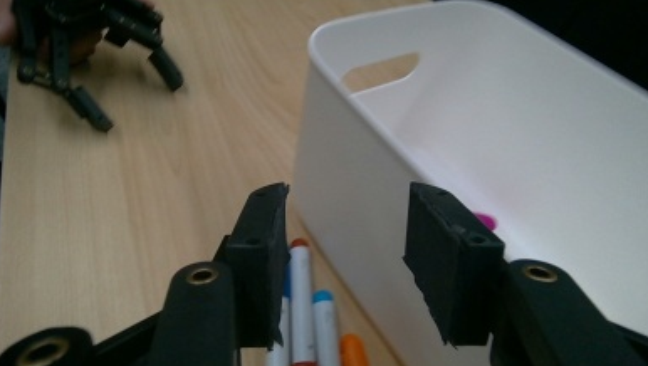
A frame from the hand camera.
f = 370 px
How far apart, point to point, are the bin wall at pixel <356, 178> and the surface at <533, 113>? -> 17.9 centimeters
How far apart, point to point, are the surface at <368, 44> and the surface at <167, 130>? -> 20.3 centimeters
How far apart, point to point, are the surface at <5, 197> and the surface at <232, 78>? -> 23.1 centimeters
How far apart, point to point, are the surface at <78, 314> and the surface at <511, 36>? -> 35.8 centimeters
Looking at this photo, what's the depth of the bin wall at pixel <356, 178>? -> 19.3 centimeters
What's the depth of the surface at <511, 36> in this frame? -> 27.7 centimeters
